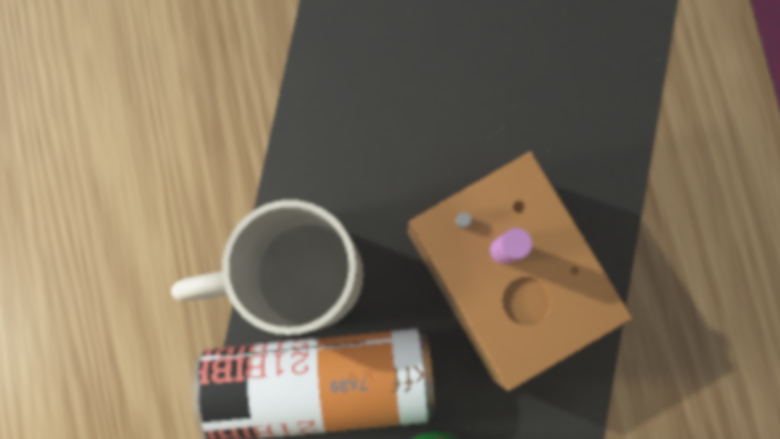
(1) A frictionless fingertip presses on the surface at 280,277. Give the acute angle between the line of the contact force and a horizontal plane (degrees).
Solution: 90
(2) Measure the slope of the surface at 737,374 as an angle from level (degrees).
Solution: 0
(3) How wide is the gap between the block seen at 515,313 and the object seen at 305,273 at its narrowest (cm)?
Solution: 3.3
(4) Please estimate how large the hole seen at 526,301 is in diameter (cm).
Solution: 2.6
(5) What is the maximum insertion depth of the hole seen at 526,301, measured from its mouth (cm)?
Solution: 0.5
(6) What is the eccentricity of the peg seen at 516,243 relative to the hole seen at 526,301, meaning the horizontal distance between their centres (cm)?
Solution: 3.0
